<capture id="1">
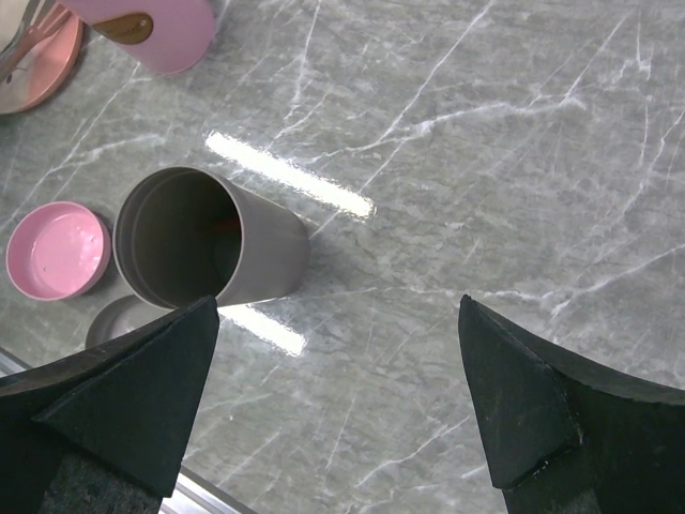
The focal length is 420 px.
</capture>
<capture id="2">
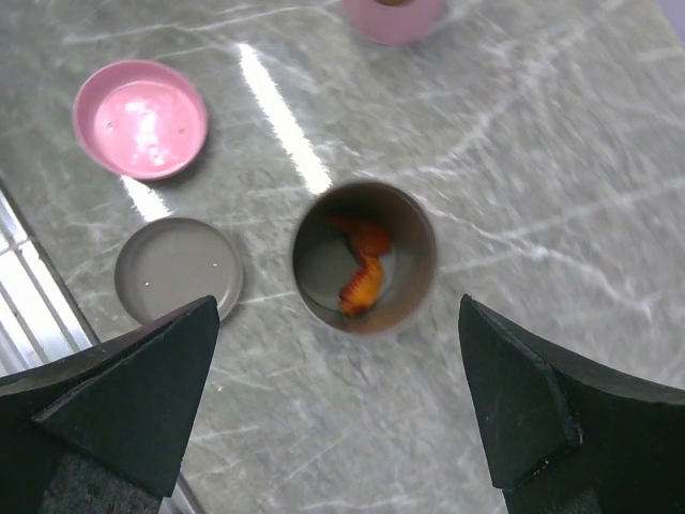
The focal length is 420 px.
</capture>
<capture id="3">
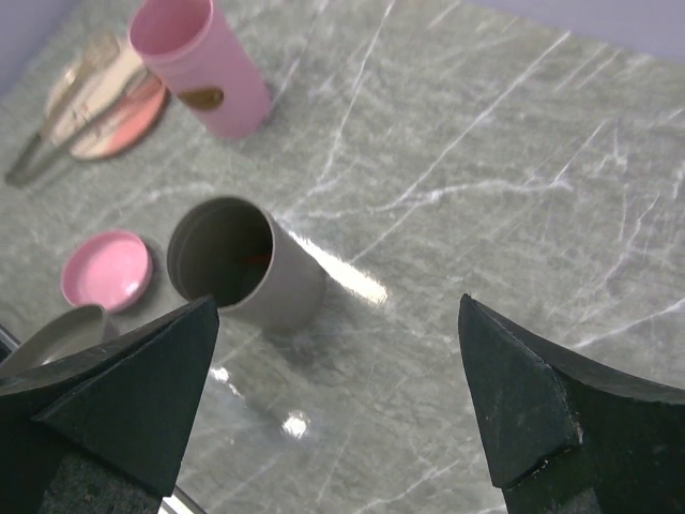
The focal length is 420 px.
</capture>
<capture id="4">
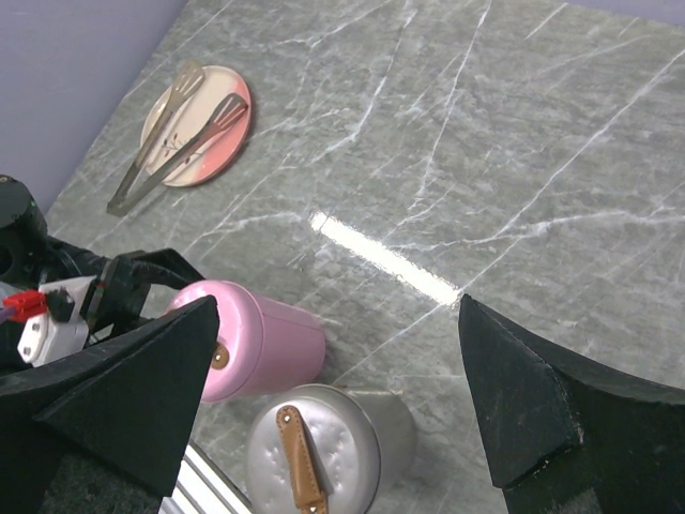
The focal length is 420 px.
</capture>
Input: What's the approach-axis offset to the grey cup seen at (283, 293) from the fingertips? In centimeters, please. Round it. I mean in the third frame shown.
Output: 14
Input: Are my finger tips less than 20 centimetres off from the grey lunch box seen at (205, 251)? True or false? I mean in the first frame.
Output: false
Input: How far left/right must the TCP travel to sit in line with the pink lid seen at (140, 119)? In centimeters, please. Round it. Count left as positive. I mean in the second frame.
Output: +20
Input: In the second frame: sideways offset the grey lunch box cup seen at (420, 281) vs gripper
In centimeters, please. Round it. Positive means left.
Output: -5
